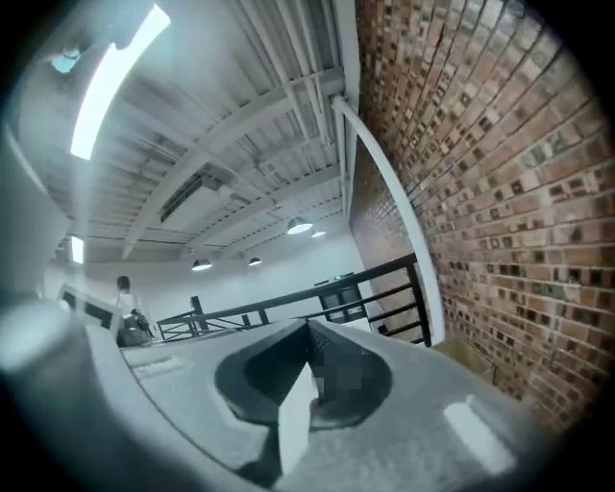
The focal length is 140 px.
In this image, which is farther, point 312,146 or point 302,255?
point 302,255

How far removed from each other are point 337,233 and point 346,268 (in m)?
1.34

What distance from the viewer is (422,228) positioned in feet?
3.17

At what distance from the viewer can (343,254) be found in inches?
207.34

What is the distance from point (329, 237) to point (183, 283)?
17.423 feet

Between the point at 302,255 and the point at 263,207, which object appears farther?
the point at 302,255

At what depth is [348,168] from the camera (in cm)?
249.6

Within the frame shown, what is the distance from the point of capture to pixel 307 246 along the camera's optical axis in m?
5.49

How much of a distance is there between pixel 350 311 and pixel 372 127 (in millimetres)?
7768

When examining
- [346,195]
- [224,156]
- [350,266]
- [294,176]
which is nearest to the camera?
[224,156]

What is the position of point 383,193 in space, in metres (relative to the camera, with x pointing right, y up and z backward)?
(0.858, 0.599, -1.495)

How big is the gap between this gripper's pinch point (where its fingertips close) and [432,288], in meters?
1.11

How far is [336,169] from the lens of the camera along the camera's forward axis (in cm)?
289.4

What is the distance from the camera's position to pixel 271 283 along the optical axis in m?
5.54

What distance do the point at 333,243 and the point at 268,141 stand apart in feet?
13.38

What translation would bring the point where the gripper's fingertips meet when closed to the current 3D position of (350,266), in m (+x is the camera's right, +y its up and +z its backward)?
(1.557, -0.713, -5.143)

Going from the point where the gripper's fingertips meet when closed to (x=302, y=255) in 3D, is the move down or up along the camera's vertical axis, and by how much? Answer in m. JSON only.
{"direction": "down", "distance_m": 0.293}

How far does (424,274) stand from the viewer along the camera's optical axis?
2.723 feet

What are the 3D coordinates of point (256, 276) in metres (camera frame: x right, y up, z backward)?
(-2.157, -1.243, -5.712)

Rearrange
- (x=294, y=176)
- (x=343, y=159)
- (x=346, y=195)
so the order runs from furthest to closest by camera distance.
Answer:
(x=346, y=195) → (x=294, y=176) → (x=343, y=159)

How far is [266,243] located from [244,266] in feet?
4.61

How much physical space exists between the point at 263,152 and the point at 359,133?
5.234ft

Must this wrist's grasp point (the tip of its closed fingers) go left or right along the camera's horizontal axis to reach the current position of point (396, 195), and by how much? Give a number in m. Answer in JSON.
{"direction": "right", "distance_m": 0.617}

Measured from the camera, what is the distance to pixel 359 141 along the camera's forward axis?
57.78 inches

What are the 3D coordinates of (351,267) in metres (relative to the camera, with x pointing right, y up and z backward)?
(1.585, -0.802, -5.241)

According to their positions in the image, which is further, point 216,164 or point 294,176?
point 294,176

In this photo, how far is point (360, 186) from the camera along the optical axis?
2.29 meters
